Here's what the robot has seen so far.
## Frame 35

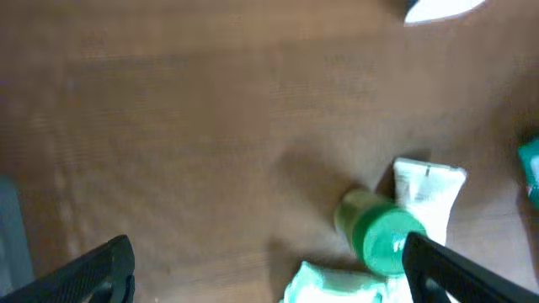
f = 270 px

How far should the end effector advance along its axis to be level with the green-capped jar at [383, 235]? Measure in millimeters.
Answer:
About 121 mm.
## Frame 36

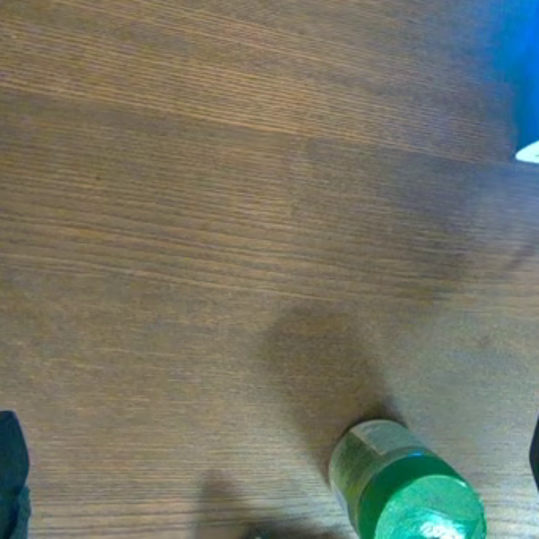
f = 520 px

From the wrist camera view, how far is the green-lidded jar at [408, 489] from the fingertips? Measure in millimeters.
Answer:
About 209 mm.
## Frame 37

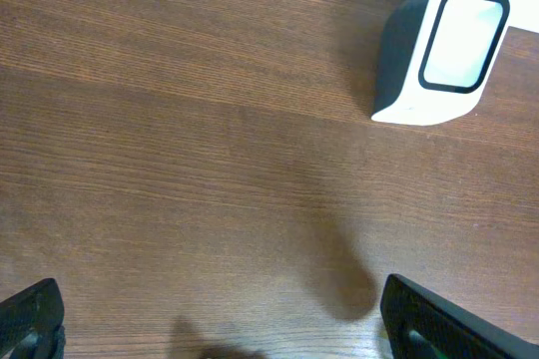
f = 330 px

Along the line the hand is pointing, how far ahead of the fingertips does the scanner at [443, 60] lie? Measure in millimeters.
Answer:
About 242 mm.
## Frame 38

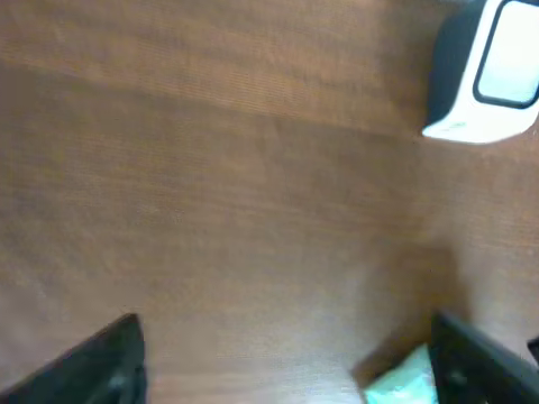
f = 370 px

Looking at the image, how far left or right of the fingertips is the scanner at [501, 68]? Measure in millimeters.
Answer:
Right by 177 mm.
